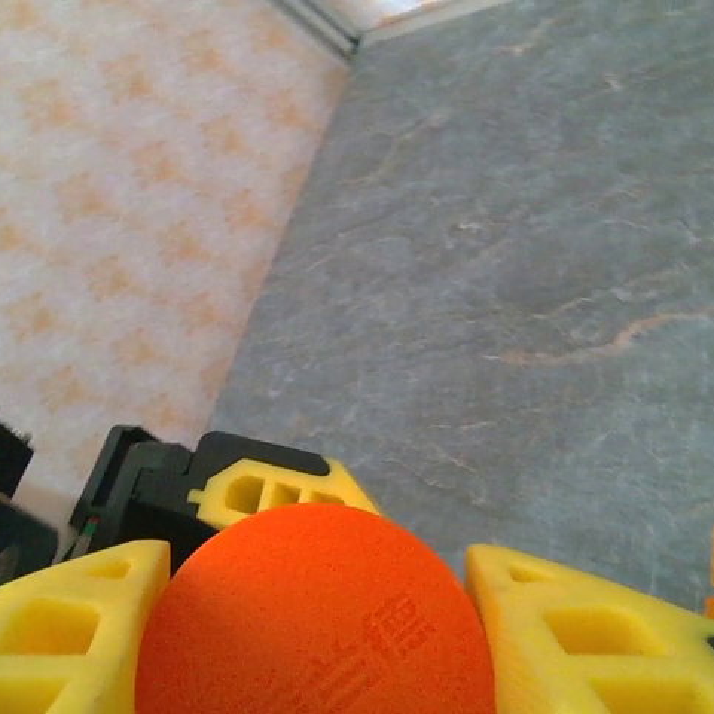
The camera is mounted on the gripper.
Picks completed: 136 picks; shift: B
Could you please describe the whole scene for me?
A gripper with yellow, open-framed fingers holds a round, bright orange object with faint raised markings. Behind it is a grey surface with marble-like veins, next to a pale area with a repeating orange pattern. Some black equipment with another yellow part is visible at the lower left.
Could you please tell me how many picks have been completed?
136 picks
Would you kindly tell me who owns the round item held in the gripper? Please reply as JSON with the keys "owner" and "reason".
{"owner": null, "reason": "The photo doesn't show who owns it, so I can't tell."}
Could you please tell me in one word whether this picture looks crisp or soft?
Soft
